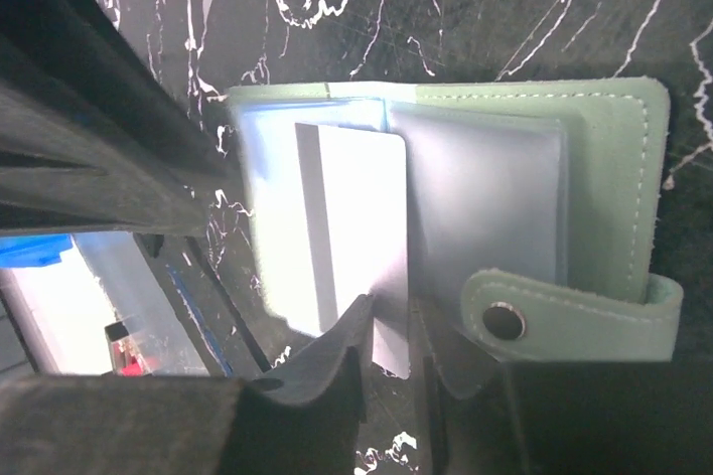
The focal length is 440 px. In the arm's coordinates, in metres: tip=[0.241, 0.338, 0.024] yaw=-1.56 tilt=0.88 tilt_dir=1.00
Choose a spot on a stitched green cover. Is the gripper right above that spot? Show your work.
Stitched green cover: pixel (611, 111)
Spot straight below the gripper: (392, 301)
Error right in the picture ~ 0.058 m
Error up in the picture ~ 0.068 m
Picture right, in the arm's axes = (cos(yaw), sin(yaw)) = (cos(-1.56), sin(-1.56)) = (0.011, -1.000)
Picture up, in the arm's axes = (-sin(yaw), cos(yaw)) = (1.000, 0.011)
Move = error right * picture right + error up * picture up = 0.058 * (0.011, -1.000) + 0.068 * (1.000, 0.011) = (0.069, -0.057) m
Goal = tip + move = (0.241, 0.338) + (0.069, -0.057) = (0.310, 0.281) m
Distance to move = sqrt(0.069**2 + (-0.057)**2) = 0.089 m
Lined up (within 0.02 m)? 0.089 >= 0.02, so no
